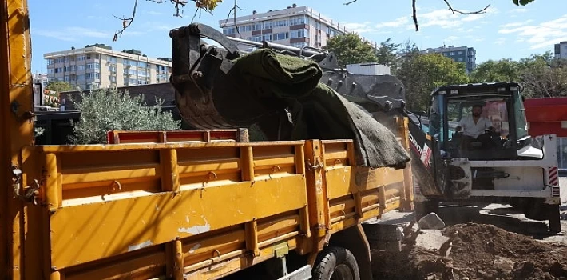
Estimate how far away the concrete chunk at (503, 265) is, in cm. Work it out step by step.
Endpoints: (493, 261), (513, 267)
True size ≈ 25.4 cm
Size in the image = √((513 - 493)² + (267 - 261)²) = 21 px
Focal length ≈ 520 px
Depth = focal length · true size / size in the image = 520 · 25.4 / 21 = 629.0 cm
